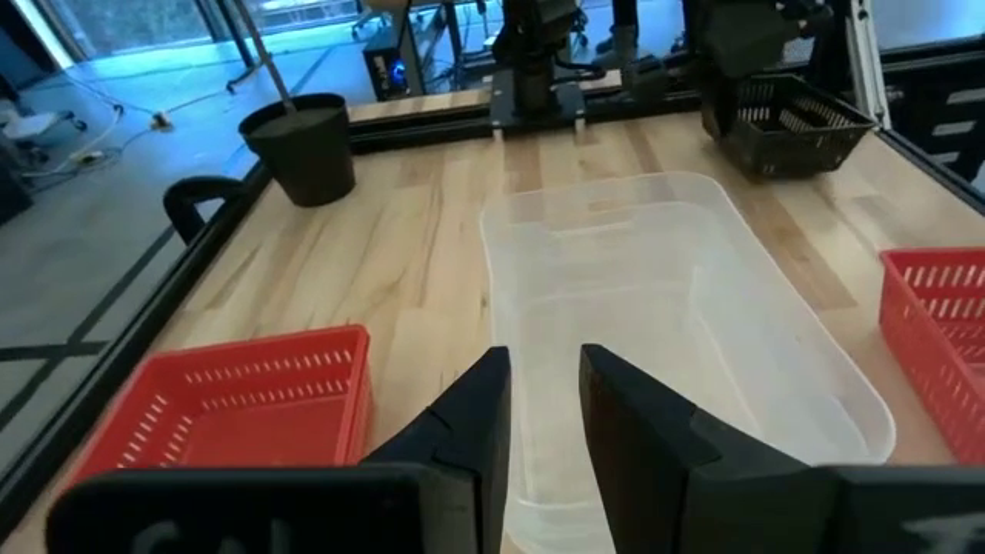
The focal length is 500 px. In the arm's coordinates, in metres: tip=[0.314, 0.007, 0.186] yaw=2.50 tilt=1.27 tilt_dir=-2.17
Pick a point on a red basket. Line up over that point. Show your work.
Red basket: at (254, 402)
Spot straight below the gripper: below the image
Error right in the image ~ -0.210 m
Error up in the image ~ 0.154 m
Image right, in the arm's axes = (cos(yaw), sin(yaw)) = (cos(2.50), sin(2.50)) = (-0.801, 0.598)
Image up, in the arm's axes = (-sin(yaw), cos(yaw)) = (-0.598, -0.801)
Move = error right * image right + error up * image up = -0.210 * (-0.801, 0.598) + 0.154 * (-0.598, -0.801) = (0.076, -0.249) m
New position = tip + move = (0.314, 0.007) + (0.076, -0.249) = (0.390, -0.242) m
Length of the move = sqrt(0.076**2 + (-0.249)**2) = 0.260 m
Already lined up (within 0.02 m)? 0.260 >= 0.02, so no
